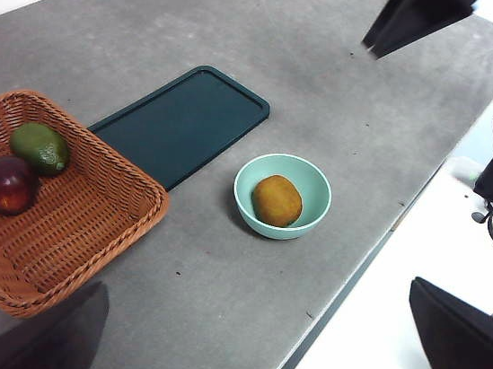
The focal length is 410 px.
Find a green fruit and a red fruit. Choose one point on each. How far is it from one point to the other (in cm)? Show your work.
Green fruit: pixel (35, 143), depth ≈ 49.3 cm
Red fruit: pixel (9, 185), depth ≈ 45.5 cm
Gap in the image plane ≈ 5.2 cm
Depth gap = 49.3 − 45.5 = 3.8 cm
Distance = √(gap in the image plane² + depth gap²) = √(5.2² + 3.8²) = 6.4 cm
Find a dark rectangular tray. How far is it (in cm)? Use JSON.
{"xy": [177, 128], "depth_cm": 61.6}
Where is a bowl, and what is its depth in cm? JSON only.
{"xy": [311, 182], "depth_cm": 53.2}
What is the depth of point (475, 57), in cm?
82.2
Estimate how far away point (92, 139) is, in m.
0.506
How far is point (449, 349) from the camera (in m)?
0.100
